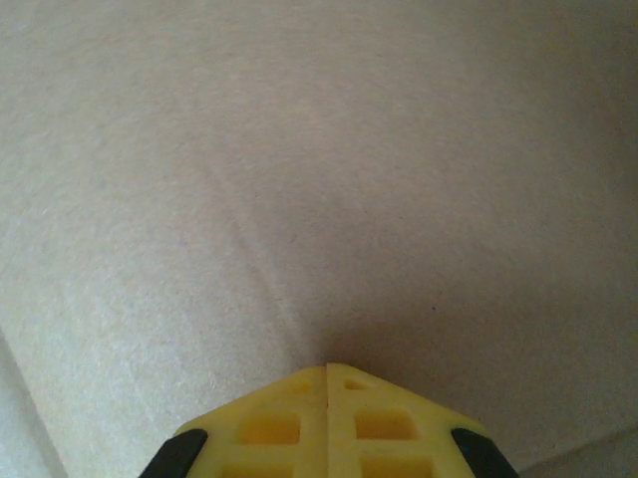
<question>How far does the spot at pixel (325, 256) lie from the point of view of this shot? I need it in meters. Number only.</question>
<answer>0.096</answer>
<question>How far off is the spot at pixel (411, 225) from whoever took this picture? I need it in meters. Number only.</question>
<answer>0.095</answer>
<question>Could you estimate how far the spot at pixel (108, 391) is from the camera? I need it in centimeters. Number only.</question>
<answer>10.1</answer>
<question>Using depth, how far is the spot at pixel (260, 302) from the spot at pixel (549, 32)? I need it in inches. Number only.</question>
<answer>3.7</answer>
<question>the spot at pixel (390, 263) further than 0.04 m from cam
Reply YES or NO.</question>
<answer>YES.</answer>
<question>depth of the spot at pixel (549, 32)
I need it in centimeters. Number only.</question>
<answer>9.2</answer>
